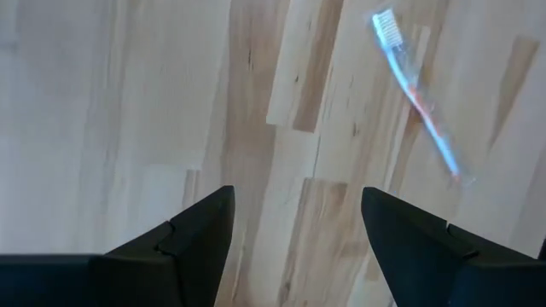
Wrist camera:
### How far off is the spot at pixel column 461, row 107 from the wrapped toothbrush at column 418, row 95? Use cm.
5.3 cm.

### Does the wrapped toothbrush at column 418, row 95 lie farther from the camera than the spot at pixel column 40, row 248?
Yes.

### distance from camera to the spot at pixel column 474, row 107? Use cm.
27.2 cm.

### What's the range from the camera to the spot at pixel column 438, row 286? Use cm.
6.5 cm.

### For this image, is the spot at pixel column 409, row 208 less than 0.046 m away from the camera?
No.

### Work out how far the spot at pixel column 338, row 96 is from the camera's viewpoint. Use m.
0.239 m.

